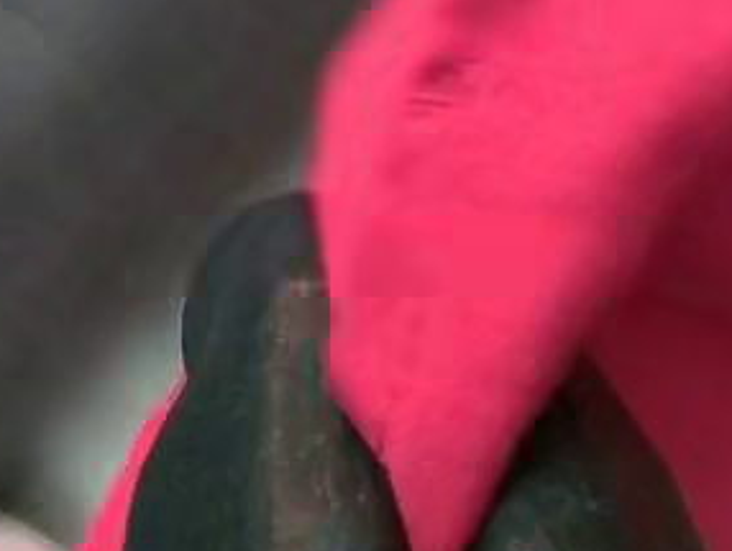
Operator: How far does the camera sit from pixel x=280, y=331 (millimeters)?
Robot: Maybe 63 millimeters.
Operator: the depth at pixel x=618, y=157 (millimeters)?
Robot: I'd estimate 61 millimeters.
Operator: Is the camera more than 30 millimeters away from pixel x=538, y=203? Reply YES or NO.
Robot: YES
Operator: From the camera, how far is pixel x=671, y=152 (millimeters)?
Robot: Estimated at 62 millimeters.
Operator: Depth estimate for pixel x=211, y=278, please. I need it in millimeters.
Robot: It's 73 millimeters away.
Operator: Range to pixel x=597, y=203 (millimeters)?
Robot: The depth is 61 millimeters.
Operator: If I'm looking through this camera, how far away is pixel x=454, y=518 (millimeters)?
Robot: Roughly 58 millimeters from the viewpoint.
